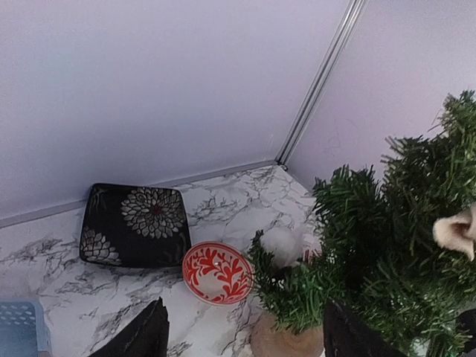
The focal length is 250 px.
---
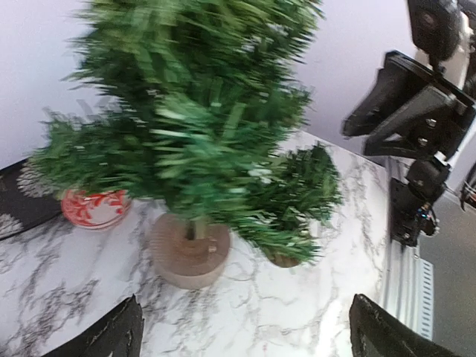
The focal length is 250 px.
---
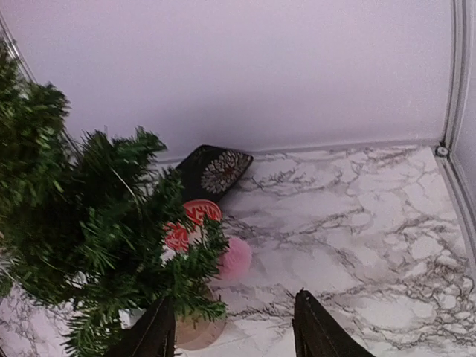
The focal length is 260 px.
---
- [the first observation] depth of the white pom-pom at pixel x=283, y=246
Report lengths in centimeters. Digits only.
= 24.7
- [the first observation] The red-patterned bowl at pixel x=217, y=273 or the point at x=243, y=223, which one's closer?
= red-patterned bowl at pixel x=217, y=273
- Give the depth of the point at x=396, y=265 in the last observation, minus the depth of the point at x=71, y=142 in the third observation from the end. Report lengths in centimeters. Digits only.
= -5.3
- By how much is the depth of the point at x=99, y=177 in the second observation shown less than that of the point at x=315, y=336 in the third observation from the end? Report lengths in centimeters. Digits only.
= 18.2
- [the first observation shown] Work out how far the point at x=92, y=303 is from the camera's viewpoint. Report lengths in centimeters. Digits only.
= 29.7
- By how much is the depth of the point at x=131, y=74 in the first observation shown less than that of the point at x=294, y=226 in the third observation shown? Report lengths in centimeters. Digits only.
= 6.5
